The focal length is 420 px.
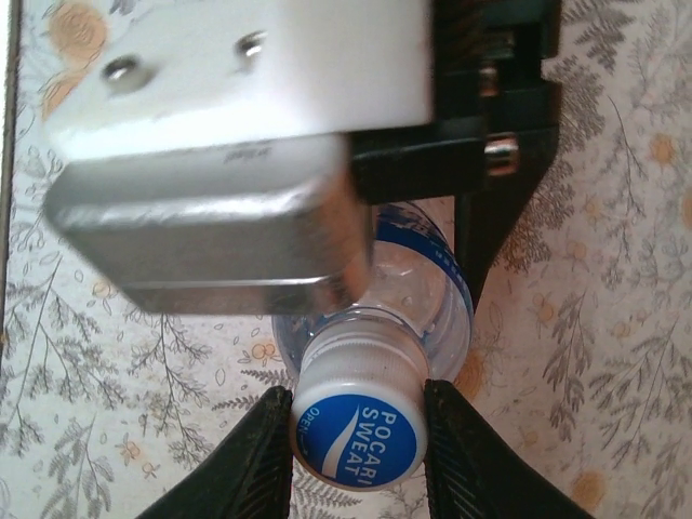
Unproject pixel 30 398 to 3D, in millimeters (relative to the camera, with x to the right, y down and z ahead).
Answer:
(-175, 75, 230)

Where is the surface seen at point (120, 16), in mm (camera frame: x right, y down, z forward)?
(-120, -131, 220)

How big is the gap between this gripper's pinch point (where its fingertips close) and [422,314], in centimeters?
3.2

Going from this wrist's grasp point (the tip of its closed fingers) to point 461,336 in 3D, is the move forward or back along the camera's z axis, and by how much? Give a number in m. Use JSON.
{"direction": "forward", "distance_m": 0.026}

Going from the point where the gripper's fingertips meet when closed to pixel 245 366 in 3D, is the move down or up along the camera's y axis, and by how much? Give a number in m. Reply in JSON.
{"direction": "down", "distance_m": 0.029}

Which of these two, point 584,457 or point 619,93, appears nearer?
point 619,93

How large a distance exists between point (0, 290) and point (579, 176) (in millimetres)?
351

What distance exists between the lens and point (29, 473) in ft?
0.766

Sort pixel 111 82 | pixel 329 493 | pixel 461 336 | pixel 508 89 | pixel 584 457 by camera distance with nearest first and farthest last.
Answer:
1. pixel 111 82
2. pixel 508 89
3. pixel 461 336
4. pixel 329 493
5. pixel 584 457

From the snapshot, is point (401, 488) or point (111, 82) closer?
point (111, 82)

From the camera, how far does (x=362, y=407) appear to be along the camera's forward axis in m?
0.083

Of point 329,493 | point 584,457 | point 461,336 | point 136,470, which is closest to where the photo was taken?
point 461,336

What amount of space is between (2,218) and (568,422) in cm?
37.0

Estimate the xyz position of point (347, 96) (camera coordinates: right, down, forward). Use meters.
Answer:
(0.000, -0.018, 0.045)

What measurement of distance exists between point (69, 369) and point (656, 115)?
0.402 meters

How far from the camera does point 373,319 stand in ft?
0.325

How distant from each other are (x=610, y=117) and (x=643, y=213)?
0.071m

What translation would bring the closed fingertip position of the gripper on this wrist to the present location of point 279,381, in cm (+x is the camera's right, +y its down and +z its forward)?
(-4.3, 3.9, 15.8)

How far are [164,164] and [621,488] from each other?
1.261 feet

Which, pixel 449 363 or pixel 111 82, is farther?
pixel 449 363

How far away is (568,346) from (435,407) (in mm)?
252

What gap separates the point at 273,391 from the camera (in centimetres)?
8.5

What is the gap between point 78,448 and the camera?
0.237 m

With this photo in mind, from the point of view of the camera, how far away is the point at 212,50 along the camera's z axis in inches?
2.22

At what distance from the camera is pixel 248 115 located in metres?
0.048

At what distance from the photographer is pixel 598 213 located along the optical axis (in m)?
0.282

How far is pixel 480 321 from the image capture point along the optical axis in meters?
0.274
